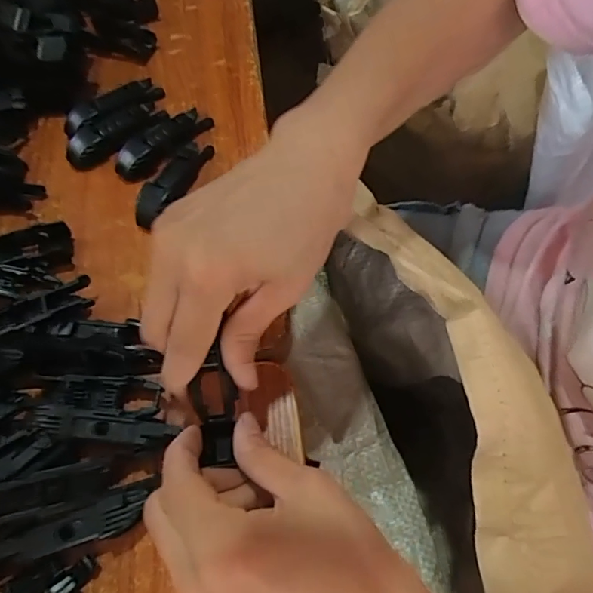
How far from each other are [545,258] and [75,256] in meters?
0.333

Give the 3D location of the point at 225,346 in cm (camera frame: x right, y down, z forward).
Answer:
(-3.1, 2.2, 21.1)

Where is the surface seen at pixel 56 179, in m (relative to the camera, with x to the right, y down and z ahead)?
(-0.159, -0.078, 0.317)

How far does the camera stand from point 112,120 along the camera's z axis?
0.323 m

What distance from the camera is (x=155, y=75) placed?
1.178 ft

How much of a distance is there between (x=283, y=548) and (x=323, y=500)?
0.024 m

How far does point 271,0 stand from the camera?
0.676m

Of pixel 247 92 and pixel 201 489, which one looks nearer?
pixel 201 489

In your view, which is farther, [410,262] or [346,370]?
[346,370]

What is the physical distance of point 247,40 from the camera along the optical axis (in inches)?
14.86

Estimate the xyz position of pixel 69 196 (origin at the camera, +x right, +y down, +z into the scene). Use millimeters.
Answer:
(-148, -65, 311)

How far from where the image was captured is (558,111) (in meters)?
0.430

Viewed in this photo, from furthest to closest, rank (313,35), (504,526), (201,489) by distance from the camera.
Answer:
1. (313,35)
2. (504,526)
3. (201,489)

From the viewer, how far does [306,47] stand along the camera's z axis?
0.765 metres

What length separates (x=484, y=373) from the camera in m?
0.252

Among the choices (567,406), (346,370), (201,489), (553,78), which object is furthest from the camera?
(553,78)

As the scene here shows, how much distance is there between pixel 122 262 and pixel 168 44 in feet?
0.655

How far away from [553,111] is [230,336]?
396mm

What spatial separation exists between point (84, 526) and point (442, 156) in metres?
0.506

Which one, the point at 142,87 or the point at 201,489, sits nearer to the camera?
the point at 201,489

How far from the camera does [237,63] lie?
36.4 cm

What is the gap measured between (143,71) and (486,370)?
32.2 centimetres

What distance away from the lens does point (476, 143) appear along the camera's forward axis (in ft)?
1.759
